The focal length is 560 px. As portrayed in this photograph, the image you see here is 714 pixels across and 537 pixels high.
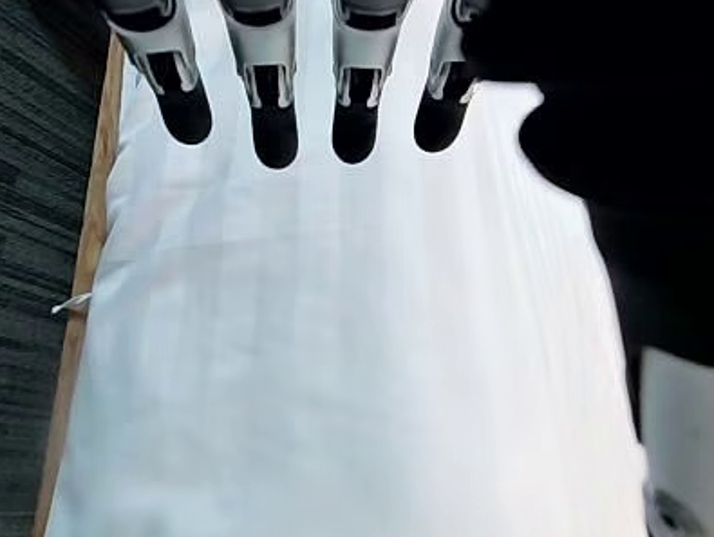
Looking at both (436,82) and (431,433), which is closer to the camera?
(436,82)

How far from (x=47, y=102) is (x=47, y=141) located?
62 mm

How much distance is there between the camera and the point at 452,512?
30.8 centimetres

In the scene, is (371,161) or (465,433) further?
(371,161)

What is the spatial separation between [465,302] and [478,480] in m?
0.103

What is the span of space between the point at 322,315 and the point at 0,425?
59.8 cm

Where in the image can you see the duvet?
(331, 384)

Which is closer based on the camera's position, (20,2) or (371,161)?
(371,161)

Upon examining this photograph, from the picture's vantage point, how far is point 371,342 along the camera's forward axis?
0.342 metres

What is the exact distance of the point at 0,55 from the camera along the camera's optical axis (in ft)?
2.466

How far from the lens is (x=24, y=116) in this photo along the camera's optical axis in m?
0.771

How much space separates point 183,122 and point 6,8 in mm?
818

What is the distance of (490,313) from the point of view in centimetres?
36.4

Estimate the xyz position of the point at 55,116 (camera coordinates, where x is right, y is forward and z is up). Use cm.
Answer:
(-45.4, 81.1, 22.9)

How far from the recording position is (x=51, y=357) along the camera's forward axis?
30.32 inches

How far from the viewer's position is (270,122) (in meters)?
0.177

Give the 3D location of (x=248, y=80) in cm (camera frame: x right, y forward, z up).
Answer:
(-3.2, 16.2, 5.5)

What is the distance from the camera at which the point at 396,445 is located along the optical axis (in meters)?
0.315
